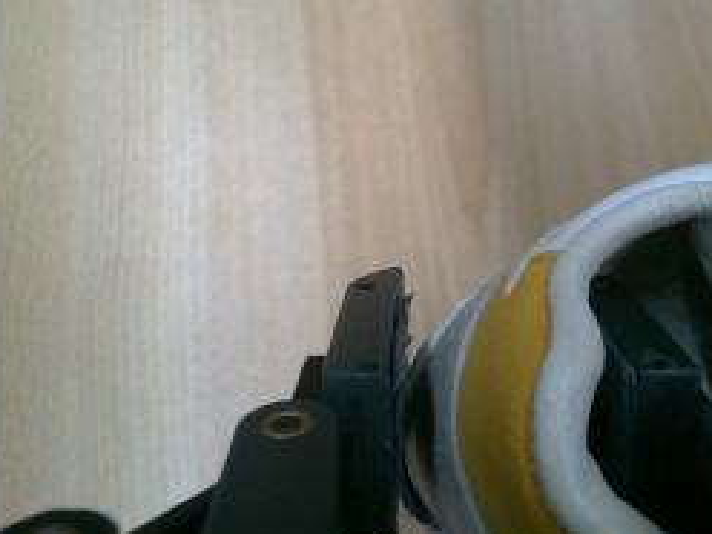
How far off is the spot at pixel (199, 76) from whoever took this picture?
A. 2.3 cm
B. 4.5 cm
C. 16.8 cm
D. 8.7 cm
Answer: C
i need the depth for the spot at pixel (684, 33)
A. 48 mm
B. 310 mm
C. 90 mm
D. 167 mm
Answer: D
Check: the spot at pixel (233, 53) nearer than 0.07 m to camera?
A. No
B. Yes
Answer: A
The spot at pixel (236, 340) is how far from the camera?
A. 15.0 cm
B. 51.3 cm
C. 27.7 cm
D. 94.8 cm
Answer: A
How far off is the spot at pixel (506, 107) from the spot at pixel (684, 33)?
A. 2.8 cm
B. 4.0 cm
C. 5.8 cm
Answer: C
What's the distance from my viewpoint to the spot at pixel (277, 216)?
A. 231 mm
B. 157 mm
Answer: B
